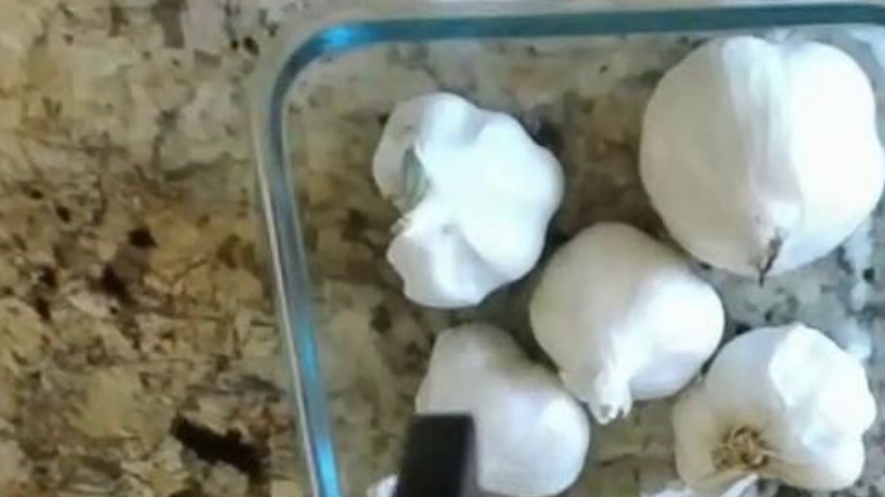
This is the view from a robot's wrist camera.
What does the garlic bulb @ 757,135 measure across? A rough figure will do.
roughly 60 millimeters
